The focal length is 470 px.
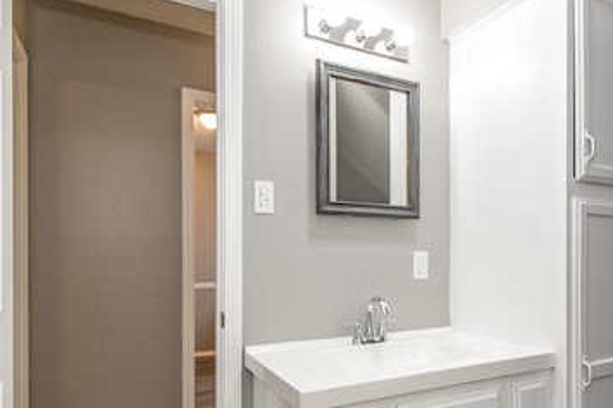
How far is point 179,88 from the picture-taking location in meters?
2.92

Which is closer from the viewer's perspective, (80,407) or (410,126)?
(410,126)

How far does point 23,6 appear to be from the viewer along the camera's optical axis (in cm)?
264

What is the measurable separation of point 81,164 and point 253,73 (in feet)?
4.21

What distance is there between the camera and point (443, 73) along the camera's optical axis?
7.23 ft

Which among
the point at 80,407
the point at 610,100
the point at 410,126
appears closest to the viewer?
the point at 610,100

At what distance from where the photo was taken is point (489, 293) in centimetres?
187

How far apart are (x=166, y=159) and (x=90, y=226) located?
21.0 inches

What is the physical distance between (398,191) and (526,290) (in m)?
0.68

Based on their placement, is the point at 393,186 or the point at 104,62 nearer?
the point at 393,186

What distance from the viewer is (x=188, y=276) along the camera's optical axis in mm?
2817

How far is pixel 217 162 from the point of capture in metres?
1.86

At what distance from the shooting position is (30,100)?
260 centimetres

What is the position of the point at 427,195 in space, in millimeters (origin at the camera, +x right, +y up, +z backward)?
(574, 36, -2110)

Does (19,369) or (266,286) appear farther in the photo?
(19,369)

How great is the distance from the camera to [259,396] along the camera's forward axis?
1.66m

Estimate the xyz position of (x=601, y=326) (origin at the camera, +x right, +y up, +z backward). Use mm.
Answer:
(1120, -461, -1566)

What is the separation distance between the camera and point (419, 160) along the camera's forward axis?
2074mm

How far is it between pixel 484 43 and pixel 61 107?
211cm

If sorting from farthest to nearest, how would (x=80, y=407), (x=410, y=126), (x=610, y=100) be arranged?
(x=80, y=407)
(x=410, y=126)
(x=610, y=100)

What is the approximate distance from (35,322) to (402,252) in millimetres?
1851

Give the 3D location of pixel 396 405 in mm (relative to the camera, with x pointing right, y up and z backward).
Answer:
(270, -597, -1297)

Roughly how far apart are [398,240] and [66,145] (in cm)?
178
